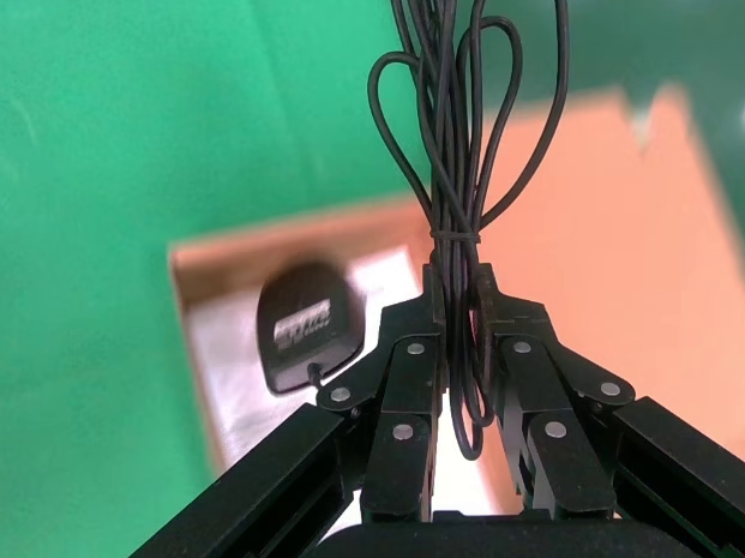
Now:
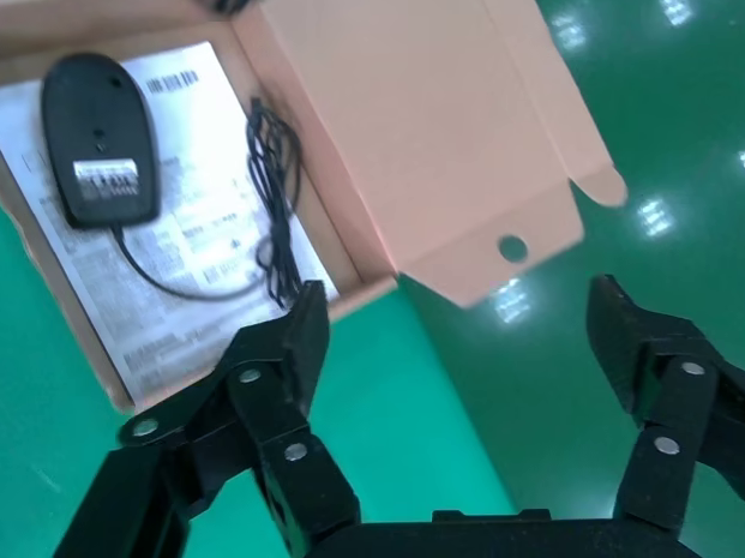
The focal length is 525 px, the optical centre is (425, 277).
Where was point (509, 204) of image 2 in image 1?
hidden
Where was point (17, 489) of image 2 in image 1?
out of view
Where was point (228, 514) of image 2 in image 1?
out of view
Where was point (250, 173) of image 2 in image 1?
hidden
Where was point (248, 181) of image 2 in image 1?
hidden
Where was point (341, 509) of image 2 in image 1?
on the gripper
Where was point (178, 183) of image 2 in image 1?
hidden
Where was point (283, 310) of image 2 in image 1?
hidden
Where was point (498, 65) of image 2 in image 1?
[678, 285]
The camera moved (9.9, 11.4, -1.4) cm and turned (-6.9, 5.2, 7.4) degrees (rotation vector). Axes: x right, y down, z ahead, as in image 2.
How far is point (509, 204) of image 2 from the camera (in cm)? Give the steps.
Match in image 1: hidden, so can't triangulate
Estimated depth ≈ 42.9 cm
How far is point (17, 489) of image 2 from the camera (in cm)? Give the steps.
Match in image 1: out of view, so can't triangulate
Estimated depth ≈ 28.8 cm
